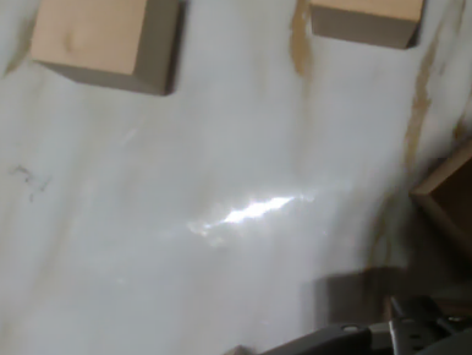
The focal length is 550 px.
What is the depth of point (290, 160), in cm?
29.4
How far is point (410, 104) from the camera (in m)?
0.294
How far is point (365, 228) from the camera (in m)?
0.292
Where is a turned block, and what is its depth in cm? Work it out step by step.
Pixel: (105, 29)
Edges: (39, 11), (173, 33)
Span in the image = √((173 − 39)² + (33 − 11)²) = 136 px
Real span ≈ 6.2 cm
Depth = focal length × real span / span in the image = 550 × 6.2 / 136 = 25.1 cm
